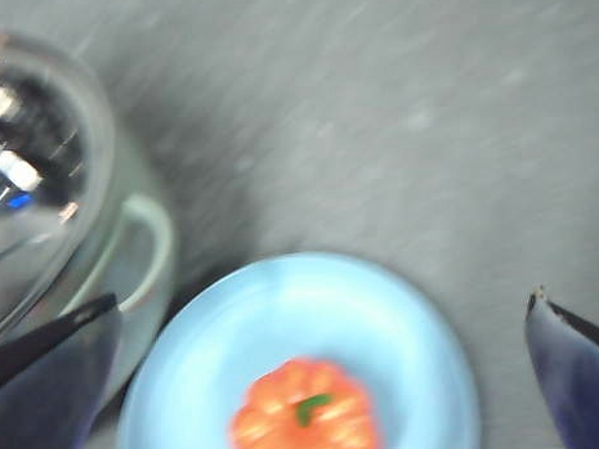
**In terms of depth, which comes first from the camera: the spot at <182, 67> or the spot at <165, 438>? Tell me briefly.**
The spot at <165, 438> is nearer the lens.

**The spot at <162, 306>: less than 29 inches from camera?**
Yes.

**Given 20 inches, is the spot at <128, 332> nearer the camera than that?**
Yes.

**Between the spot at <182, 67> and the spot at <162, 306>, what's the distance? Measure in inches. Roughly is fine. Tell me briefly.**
My estimate is 10 inches.

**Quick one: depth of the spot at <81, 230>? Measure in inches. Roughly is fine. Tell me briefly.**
The camera is 11 inches from the spot at <81, 230>.

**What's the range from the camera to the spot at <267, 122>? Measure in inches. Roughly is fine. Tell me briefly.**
Its depth is about 19 inches.

